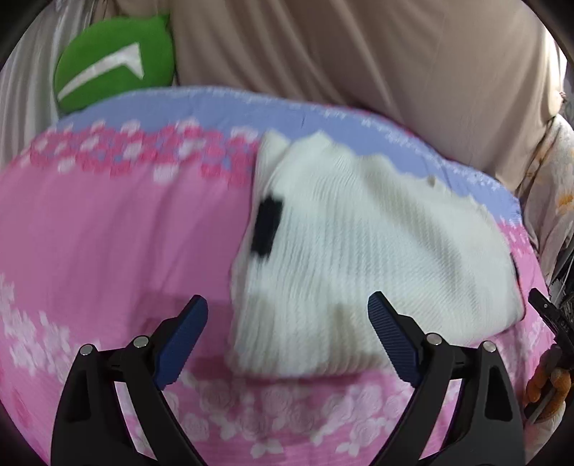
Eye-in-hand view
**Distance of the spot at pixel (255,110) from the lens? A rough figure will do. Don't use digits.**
three hundred thirty-one millimetres

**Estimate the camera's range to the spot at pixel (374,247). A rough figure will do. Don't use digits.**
one hundred seventy-four millimetres

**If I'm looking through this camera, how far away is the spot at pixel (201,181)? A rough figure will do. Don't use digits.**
two hundred seven millimetres

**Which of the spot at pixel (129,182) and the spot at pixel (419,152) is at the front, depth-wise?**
the spot at pixel (129,182)

